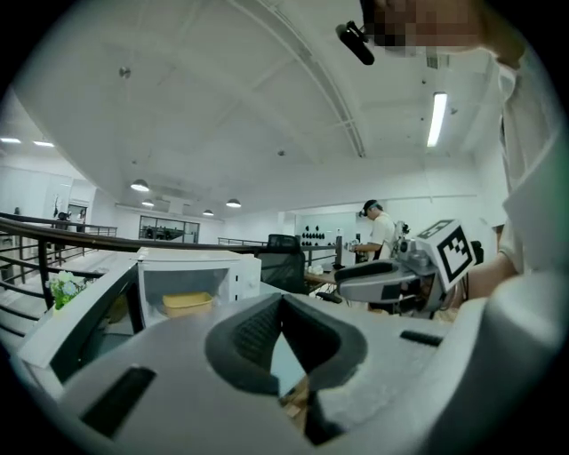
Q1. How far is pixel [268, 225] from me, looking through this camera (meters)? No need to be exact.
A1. 5.2 m.

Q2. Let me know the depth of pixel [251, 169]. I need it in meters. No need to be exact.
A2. 4.3 m.

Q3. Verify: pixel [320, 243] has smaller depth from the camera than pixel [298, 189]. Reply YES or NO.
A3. NO.

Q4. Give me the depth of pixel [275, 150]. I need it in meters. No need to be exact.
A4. 3.5 m.

